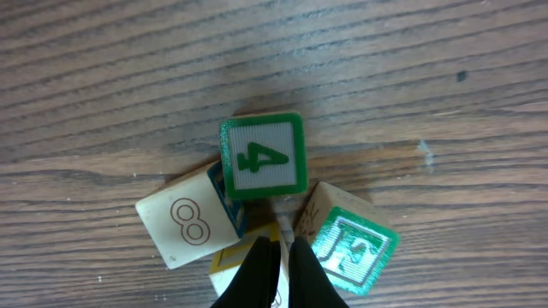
Query: Set the gripper width for the green-framed picture cube at (263, 150): how wide is it, in cm? Format: JSON
Result: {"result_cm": 3}
Query: Compute the depth of the green-framed picture cube at (263, 150) in camera coordinates. In cm, please. Format: JSON
Result: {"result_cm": 10}
